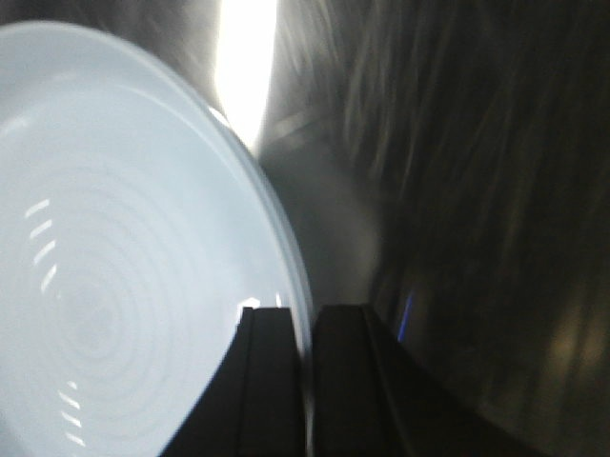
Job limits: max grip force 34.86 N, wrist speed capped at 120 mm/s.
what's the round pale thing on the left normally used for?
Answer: Serving or holding food
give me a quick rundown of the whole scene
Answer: A round, pale bluish-white plate with faint concentric rings fills much of the left side, cut off by the frame. It's over a dark, shiny surface with streaky reflections, including a bright white one near the top. The dark gripper fingers come in from the bottom edge, by the plate's rim.
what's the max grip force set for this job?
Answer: 34.86 N
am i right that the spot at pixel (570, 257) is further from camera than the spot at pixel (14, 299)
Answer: no
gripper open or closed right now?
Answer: Closed, or very nearly
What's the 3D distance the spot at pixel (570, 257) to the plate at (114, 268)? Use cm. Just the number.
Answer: 14.7
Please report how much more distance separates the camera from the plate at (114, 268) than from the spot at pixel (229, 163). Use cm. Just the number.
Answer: 3.1
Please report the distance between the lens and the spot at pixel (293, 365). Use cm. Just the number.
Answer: 8.9
